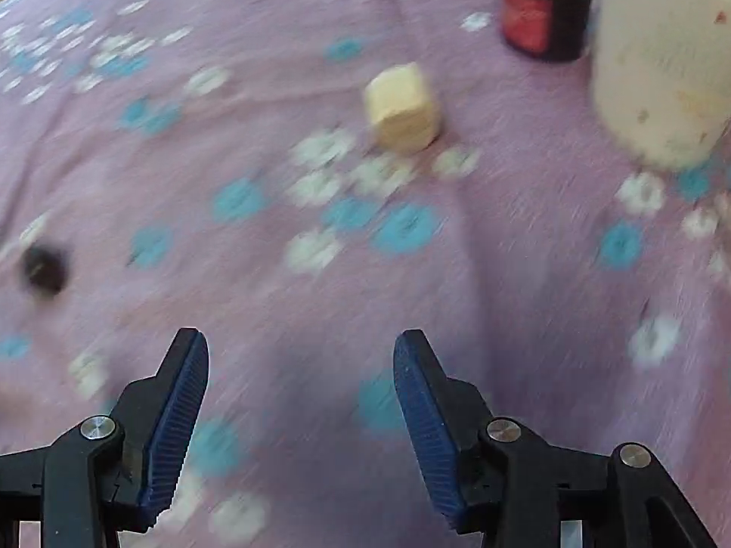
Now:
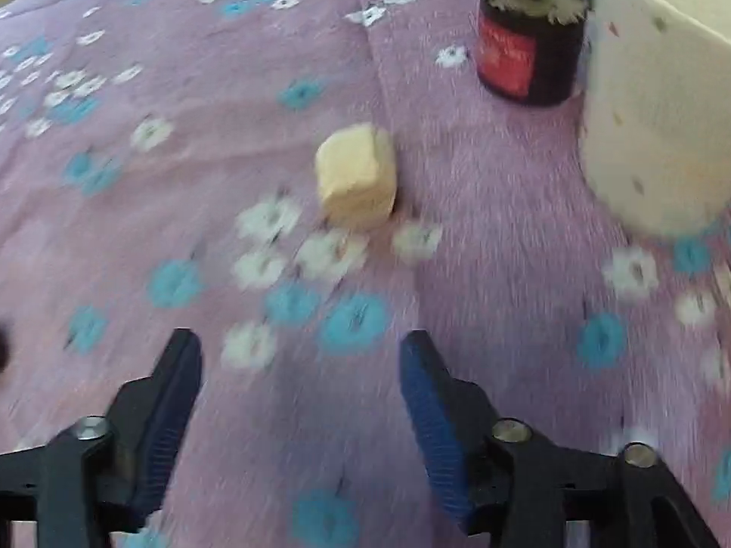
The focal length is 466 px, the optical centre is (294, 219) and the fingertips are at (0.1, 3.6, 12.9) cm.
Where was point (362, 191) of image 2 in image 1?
[409, 116]
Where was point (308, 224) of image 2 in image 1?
[360, 150]
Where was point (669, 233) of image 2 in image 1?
[672, 162]
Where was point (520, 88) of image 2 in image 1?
[539, 45]
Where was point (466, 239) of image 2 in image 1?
[498, 163]
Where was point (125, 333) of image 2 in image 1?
[189, 249]
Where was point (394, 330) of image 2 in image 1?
[440, 235]
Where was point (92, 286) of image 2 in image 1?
[154, 210]
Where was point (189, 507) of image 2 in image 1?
[257, 398]
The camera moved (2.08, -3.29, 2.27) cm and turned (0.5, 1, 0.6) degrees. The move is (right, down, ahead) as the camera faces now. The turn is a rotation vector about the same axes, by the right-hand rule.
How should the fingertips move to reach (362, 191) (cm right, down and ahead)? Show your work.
In image 1: (409, 116)
Lens distortion: small
Corrected for the turn = (409, 116) rotated by (-0.5, -1, -0.6) degrees = (399, 120)
Disparity in y = 120 − 191 = -71 px
Pixels from centre = 120 − 219 = -99 px
Depth = (focal length × move down − pixels from centre × move ahead) / disparity = (466 × (-3.29) − (-99) × 2.27) / (-71) = (-1533.14 − (-224.73)) / (-71) = -1308.41 / (-71) = 18.4 cm
Right of the camera = (x − centre x) × depth / focal length = (362 − 294) × 18.4 / 466 = 2.7 cm
Down from the camera = (y − centre y) × depth / focal length = (191 − 219) × 18.4 / 466 = -1.1 cm
Offset = (right, down, depth) − fingertips = (2.7, -1.1, 18.4) − (0.1, 3.6, 12.9) = (2.6, -4.7, 5.5) cm
Is that point where the fingertips would close? no
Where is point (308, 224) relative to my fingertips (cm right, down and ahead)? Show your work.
In image 1: (360, 150)
Lens distortion: small
Corrected for the turn = (360, 150) rotated by (-0.5, -1, -0.6) degrees = (351, 154)
Disparity in y = 154 − 224 = -70 px
Pixels from centre = 154 − 219 = -65 px
Depth = (focal length × move down − pixels from centre × move ahead) / disparity = (466 × (-3.29) − (-65) × 2.27) / (-70) = (-1533.14 − (-147.55)) / (-70) = -1385.59 / (-70) = 19.8 cm
Right of the camera = (x − centre x) × depth / focal length = (308 − 294) × 19.8 / 466 = 0.6 cm
Down from the camera = (y − centre y) × depth / focal length = (224 − 219) × 19.8 / 466 = 0.2 cm
Offset = (right, down, depth) − fingertips = (0.6, 0.2, 19.8) − (0.1, 3.6, 12.9) = (0.5, -3.4, 6.9) cm
Is that point where the fingertips would close? no
